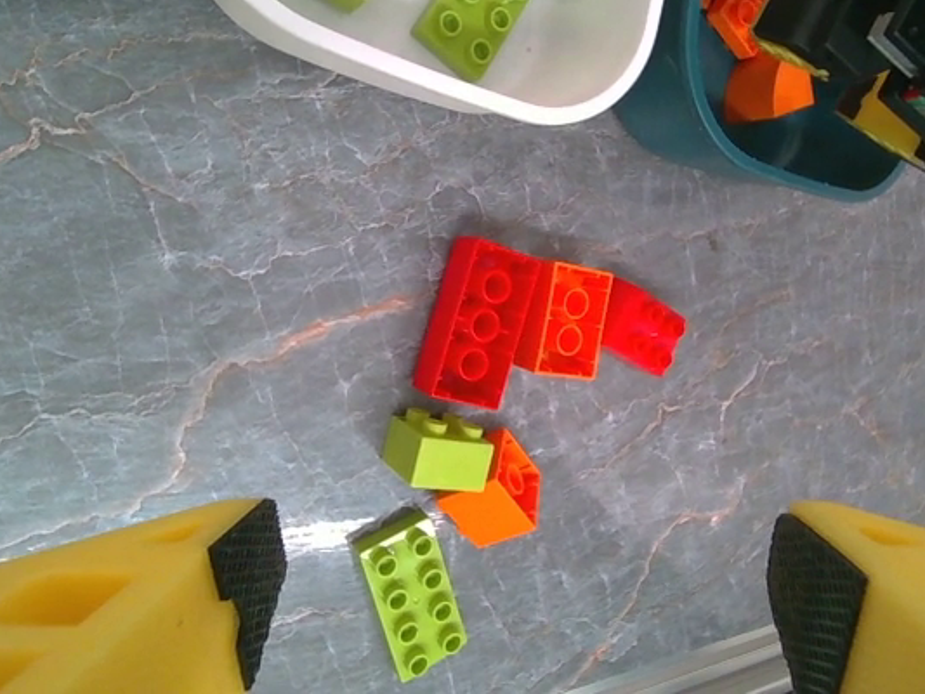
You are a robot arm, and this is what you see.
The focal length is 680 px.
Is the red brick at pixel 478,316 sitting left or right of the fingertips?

left

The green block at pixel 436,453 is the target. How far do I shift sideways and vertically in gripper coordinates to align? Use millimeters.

left by 33 mm, down by 96 mm

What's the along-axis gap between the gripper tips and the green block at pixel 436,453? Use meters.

0.130 m

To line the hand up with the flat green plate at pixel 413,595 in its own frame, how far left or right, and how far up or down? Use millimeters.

left by 45 mm, down by 165 mm

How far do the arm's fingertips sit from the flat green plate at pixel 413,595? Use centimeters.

21.1 cm

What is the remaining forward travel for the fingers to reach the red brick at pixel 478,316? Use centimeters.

17.1 cm

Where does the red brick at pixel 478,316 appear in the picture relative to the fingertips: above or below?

above

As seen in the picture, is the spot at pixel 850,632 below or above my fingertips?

below

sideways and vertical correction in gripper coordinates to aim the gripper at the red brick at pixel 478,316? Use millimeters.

left by 20 mm, down by 61 mm

